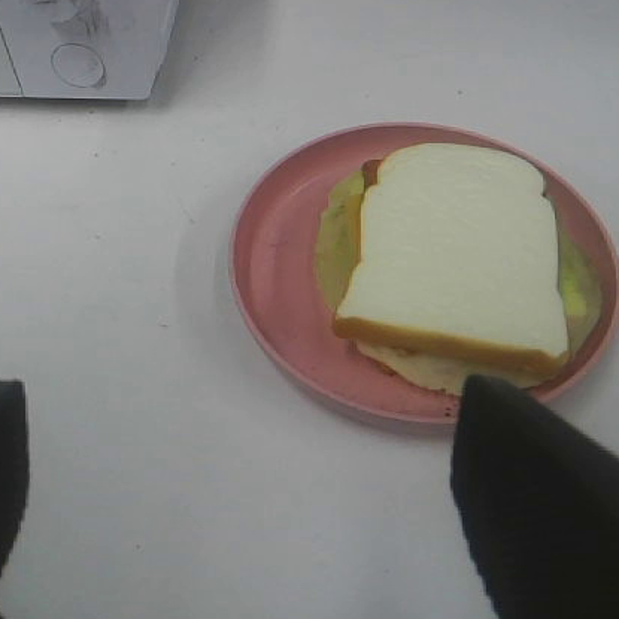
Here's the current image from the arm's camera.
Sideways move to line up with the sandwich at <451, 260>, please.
11.4 centimetres to the right.
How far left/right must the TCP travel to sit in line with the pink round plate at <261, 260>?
2.0 centimetres to the right.
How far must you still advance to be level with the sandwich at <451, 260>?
25.0 centimetres.
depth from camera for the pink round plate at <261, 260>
44.7 centimetres.
